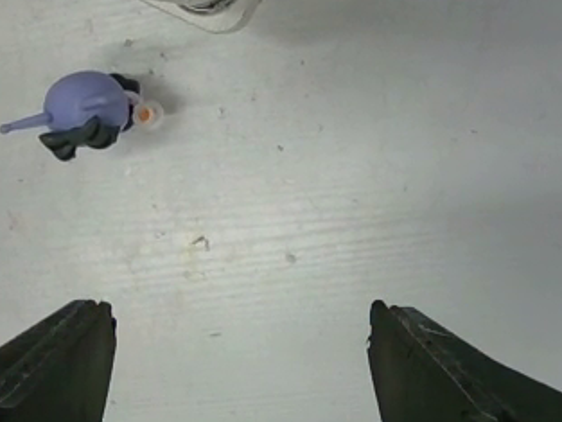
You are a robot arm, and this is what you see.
the spot at <297, 108> distance to camera: 32.6 cm
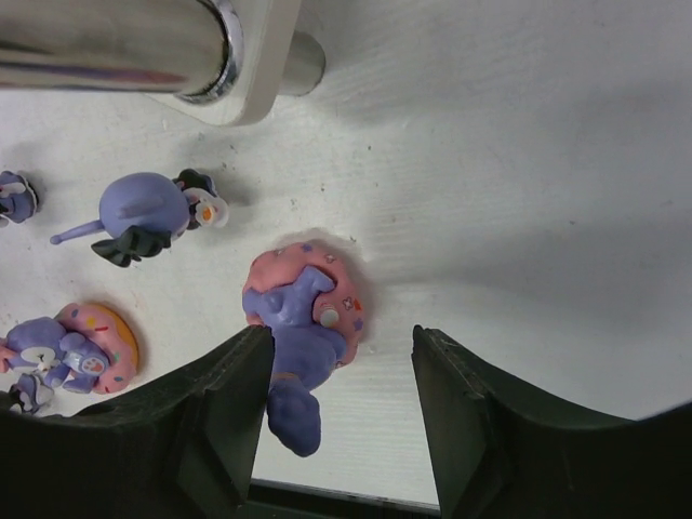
the spot at <571, 107> distance to camera: 14.4 cm
